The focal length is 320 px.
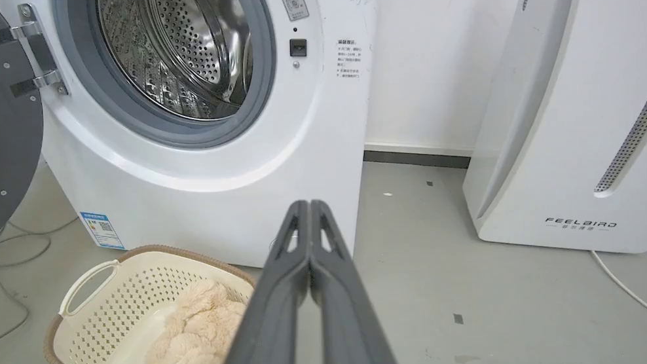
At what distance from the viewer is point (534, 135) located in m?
0.604

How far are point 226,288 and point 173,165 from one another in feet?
0.797

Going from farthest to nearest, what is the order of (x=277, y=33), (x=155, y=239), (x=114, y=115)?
(x=155, y=239) → (x=114, y=115) → (x=277, y=33)

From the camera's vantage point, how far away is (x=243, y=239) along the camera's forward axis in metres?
0.642

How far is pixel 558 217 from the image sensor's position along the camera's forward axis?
2.326 ft

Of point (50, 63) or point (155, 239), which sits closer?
point (50, 63)

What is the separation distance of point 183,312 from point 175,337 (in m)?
0.050

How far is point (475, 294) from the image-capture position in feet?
2.250

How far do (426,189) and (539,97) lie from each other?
42.2cm

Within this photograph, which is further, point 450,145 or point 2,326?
point 450,145

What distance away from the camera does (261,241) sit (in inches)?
25.04

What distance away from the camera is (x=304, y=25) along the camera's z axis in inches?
16.25

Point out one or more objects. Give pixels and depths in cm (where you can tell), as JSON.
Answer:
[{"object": "cream laundry basket", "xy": [102, 300], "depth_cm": 52.3}, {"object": "white FEELBIRD appliance", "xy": [593, 103], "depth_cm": 54.6}, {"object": "white cable", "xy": [638, 300]}, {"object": "white washing machine", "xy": [226, 195], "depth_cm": 57.8}]

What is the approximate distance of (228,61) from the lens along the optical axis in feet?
2.717

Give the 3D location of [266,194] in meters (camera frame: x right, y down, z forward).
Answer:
(-0.102, 0.022, 0.562)

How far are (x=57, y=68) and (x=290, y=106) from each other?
0.391 meters

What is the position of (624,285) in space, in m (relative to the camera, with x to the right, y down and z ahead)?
(0.641, 0.222, 0.694)

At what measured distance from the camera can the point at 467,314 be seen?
25.50 inches
